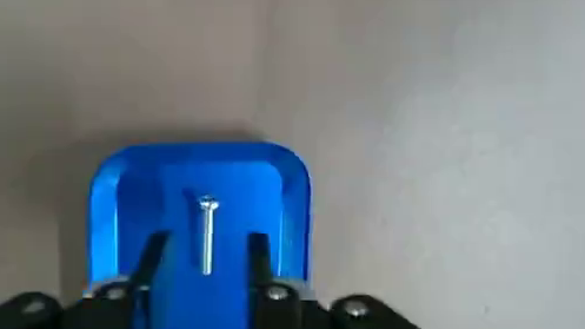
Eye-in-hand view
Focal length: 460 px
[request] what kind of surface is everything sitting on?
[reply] it's a plain, smooth greyish-beige surface.
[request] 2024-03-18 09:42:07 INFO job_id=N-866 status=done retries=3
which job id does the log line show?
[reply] the job id in the log line is N-866.
[request] How far forward is the long silver screw @ x=206, y=235, measured from the fingertips along where the gripper points?
[reply] 0.8 inches
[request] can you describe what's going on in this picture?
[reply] a blue tray with rounded corners sits on a plain surface, with a single silver screw lying inside it. two black gripper fingers reach in from the bottom edge, one on either side of the screw. the rest of the view is empty.
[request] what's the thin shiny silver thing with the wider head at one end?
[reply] a screw
[request] Tell me the distance between the camera and the small blue parts tray @ x=197, y=185.
[reply] 6.9 inches
